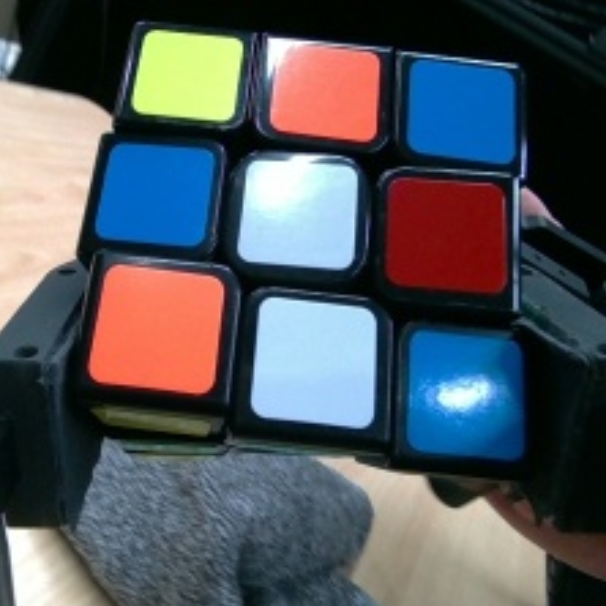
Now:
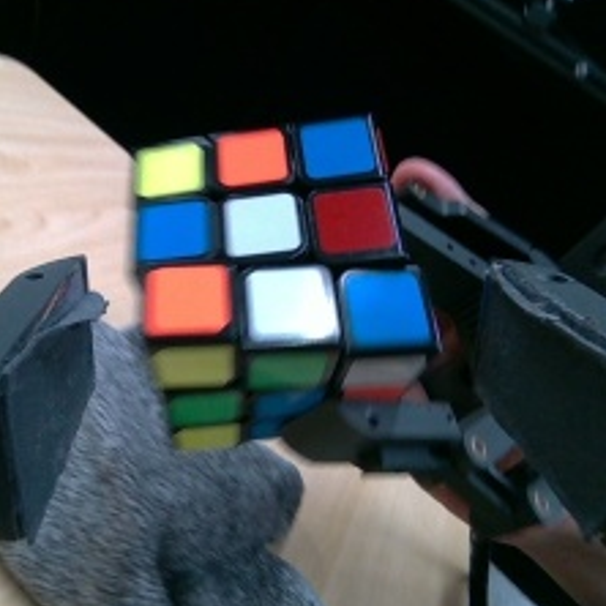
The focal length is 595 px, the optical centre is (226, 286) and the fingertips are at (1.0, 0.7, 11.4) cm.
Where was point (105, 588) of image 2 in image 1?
[188, 596]
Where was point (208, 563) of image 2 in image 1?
[281, 582]
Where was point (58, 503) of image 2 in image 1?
[142, 514]
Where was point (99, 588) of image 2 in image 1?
[183, 595]
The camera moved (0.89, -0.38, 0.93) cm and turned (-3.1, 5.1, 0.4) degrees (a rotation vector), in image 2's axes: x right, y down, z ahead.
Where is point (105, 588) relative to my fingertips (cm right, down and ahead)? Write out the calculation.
Match in image 1: (188, 596)
Lens distortion: small
With the camera's turn undone = (188, 596) rotated by (3.1, -5.1, -0.4) degrees = (138, 559)
Shift in x = 138 - 105 = 33 px
Pixels from centre = 138 - 226 = -88 px
Depth = (focal length × move right - pixels from centre × move ahead) / shift = (595 × 0.89 - (-88) × 0.93) / 33 = (529.55 - (-81.84)) / 33 = 611.39 / 33 = 18.5 cm
Right of the camera = (x - centre x) × depth / focal length = (105 - 226) × 18.5 / 595 = -3.8 cm
Down from the camera = (y - centre y) × depth / focal length = (588 - 286) × 18.5 / 595 = 9.4 cm
Offset = (right, down, depth) - fingertips = (-3.8, 9.4, 18.5) - (1.0, 0.7, 11.4) = (-4.8, 8.7, 7.1) cm
Is that point where the fingertips would close? no
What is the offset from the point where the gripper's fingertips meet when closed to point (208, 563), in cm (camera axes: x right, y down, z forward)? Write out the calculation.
Match in image 1: (281, 582)
Lens distortion: small
With the camera's turn undone = (281, 582) rotated by (3.1, -5.1, -0.4) degrees = (229, 541)
Shift in y = 541 - 563 = -22 px
Pixels from centre = 541 - 286 = 255 px
Depth = (focal length × move down - pixels from centre × move ahead) / shift = (595 × (-0.38) - 255 × 0.93) / (-22) = (-226.1 - 237.15) / (-22) = -463.25 / (-22) = 21.1 cm
Right of the camera = (x - centre x) × depth / focal length = (208 - 226) × 21.1 / 595 = -0.6 cm
Down from the camera = (y - centre y) × depth / focal length = (563 - 286) × 21.1 / 595 = 9.8 cm
Offset = (right, down, depth) - fingertips = (-0.6, 9.8, 21.1) - (1.0, 0.7, 11.4) = (-1.6, 9.1, 9.7) cm
Is that point where the fingertips would close? no
